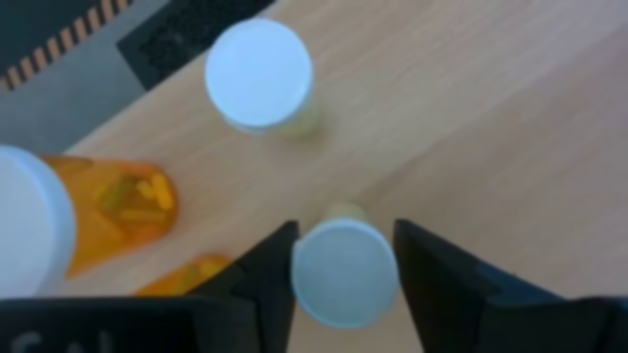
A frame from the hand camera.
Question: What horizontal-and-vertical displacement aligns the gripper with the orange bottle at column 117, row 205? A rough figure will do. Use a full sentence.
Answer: To center the orange bottle at column 117, row 205 on the tool axis, the gripper moves 3 inches left and 0 inches up.

